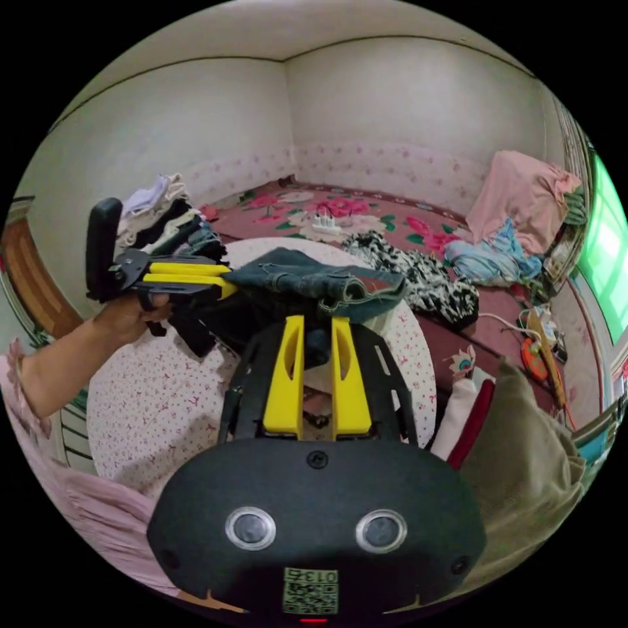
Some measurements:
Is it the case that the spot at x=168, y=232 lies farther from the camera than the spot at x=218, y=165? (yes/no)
no

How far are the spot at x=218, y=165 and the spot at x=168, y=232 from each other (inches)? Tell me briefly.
Best guess: 72.8 in.

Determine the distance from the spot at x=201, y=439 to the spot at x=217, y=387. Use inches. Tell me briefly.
Best guess: 6.0 in.

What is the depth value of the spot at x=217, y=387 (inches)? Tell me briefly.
Estimated at 17.6 in.

